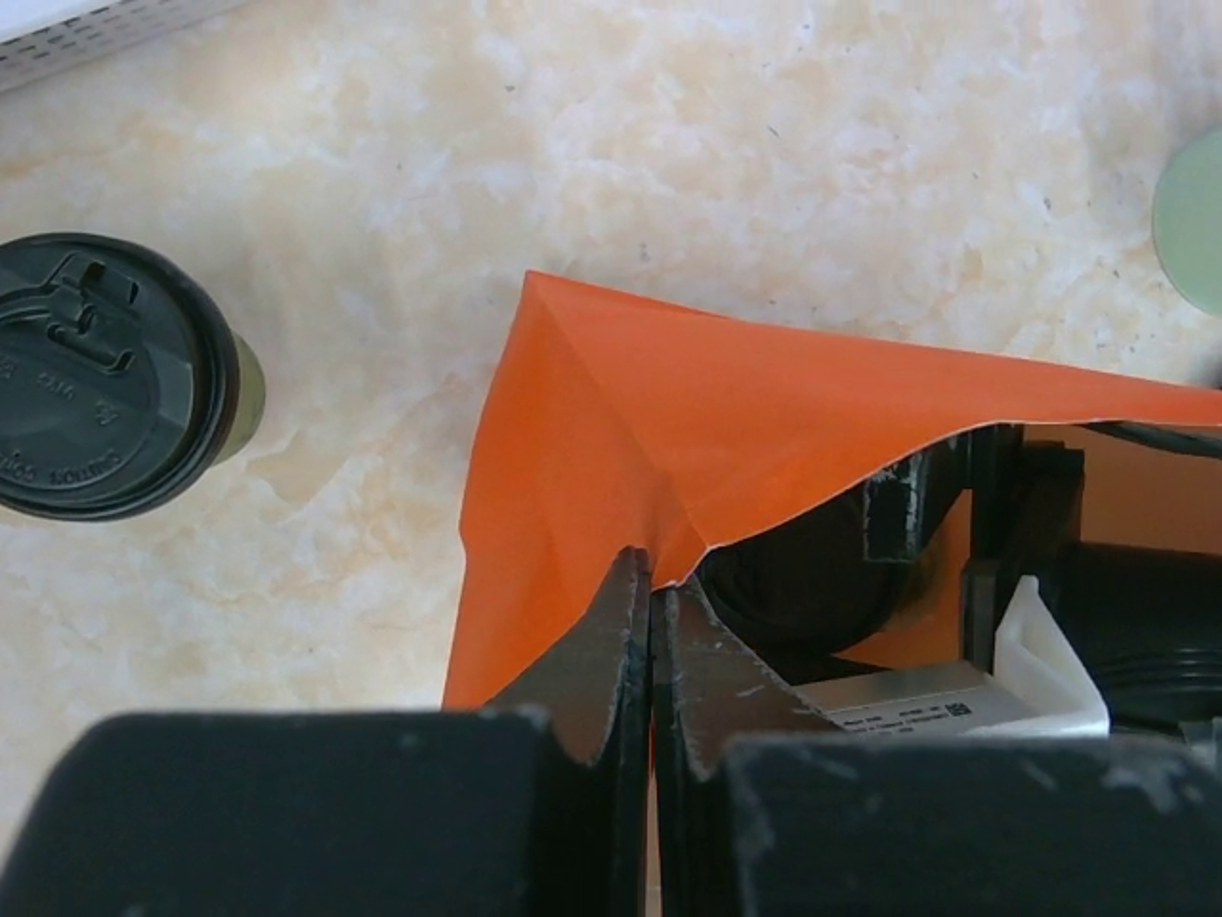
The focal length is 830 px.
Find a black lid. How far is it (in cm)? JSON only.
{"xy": [75, 377], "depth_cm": 24.9}
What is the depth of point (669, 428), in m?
0.150
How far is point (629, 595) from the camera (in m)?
0.116
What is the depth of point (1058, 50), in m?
0.440
